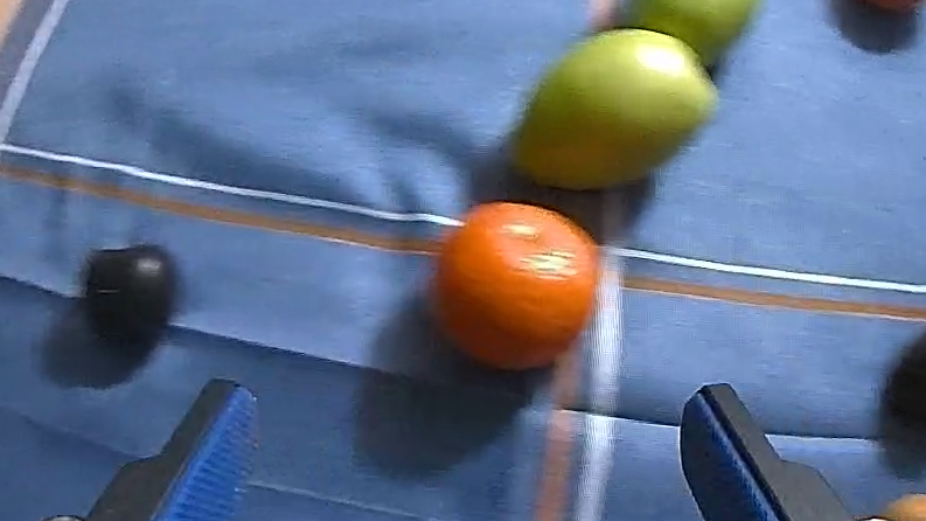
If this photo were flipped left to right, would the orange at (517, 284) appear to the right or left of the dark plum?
left
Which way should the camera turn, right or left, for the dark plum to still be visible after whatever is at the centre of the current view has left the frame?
left
